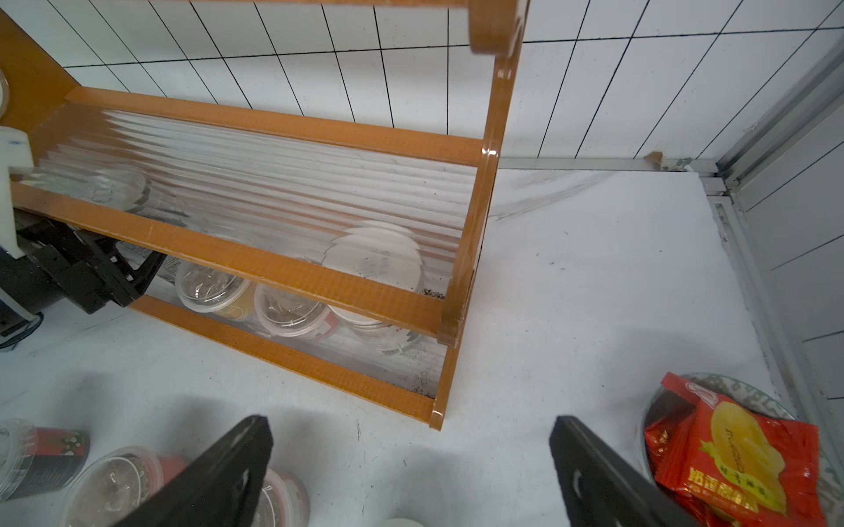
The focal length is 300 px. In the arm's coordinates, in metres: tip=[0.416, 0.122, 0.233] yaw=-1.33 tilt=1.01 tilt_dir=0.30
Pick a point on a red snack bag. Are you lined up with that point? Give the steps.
Red snack bag: at (730, 460)
Spot straight below the gripper: (434, 446)
Offset right in the picture: about 0.197 m
Offset up in the picture: about -0.007 m
Picture right, in the arm's axes = (cos(yaw), sin(yaw)) = (cos(-1.33), sin(-1.33)) = (0.238, -0.971)
Picture up, in the arm's axes = (-sin(yaw), cos(yaw)) = (0.971, 0.238)
Move = offset right * picture right + offset up * picture up = 0.197 * (0.238, -0.971) + (-0.007) * (0.971, 0.238) = (0.040, -0.193) m
New position = tip + move = (0.416, 0.122) + (0.040, -0.193) = (0.456, -0.071) m
Distance to move = sqrt(0.040^2 + (-0.193)^2) = 0.197 m
Lined up (within 0.02 m)? 0.197 >= 0.02, so no
